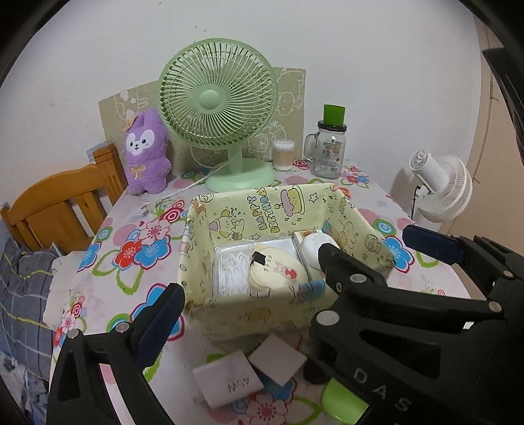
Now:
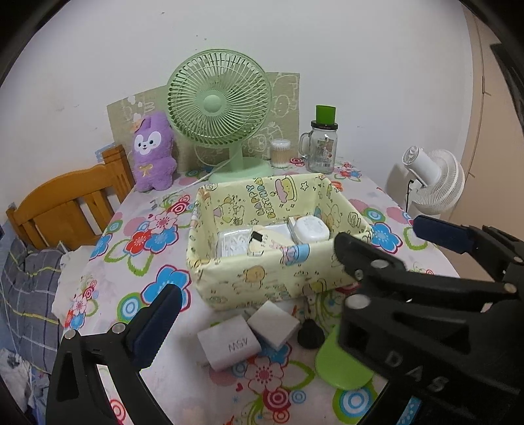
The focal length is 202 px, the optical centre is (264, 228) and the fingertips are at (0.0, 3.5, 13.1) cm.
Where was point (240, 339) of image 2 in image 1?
[241, 378]
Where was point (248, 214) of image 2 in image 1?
[248, 228]
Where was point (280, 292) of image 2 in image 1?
[285, 324]
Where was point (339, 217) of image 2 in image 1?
[354, 237]
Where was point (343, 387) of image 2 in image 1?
[349, 421]
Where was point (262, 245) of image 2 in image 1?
[265, 269]
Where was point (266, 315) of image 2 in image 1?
[269, 351]
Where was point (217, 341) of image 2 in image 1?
[215, 379]
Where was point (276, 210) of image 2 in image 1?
[280, 224]
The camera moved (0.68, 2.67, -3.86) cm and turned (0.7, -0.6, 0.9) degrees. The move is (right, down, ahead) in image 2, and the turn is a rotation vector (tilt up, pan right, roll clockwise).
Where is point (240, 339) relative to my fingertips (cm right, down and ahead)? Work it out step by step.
Match in image 1: (241, 378)
Lens distortion: too large to triangulate
Depth ~ 18.4 cm
Right of the camera ~ -2.4 cm
Down from the camera ~ 11.4 cm
From the fingertips = (right, down, depth) - fingertips = (-2.4, 11.4, 18.4) - (0.0, 3.5, 13.1) = (-2.4, 7.9, 5.3) cm
Between the fingers? no
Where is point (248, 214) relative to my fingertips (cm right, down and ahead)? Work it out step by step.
Match in image 1: (248, 228)
Lens distortion: small
With the camera's turn undone = (248, 228) rotated by (-0.7, 0.6, -0.9) degrees = (250, 231)
Shift in y = 231 - 214 = 17 px
Pixels from centre = 231 - 228 = 3 px
Depth = (focal length * move down - pixels from centre * move ahead) / shift = (202 * 2.67 - 3 * (-3.86)) / 17 = (539.34 - (-11.58)) / 17 = 550.92 / 17 = 32.4 cm
Right of the camera = (x - centre x) * depth / focal length = (248 - 264) * 32.4 / 202 = -2.6 cm
Down from the camera = (y - centre y) * depth / focal length = (214 - 228) * 32.4 / 202 = -2.2 cm
From the fingertips = (right, down, depth) - fingertips = (-2.6, -2.2, 32.4) - (0.0, 3.5, 13.1) = (-2.6, -5.7, 19.3) cm
Between the fingers? no
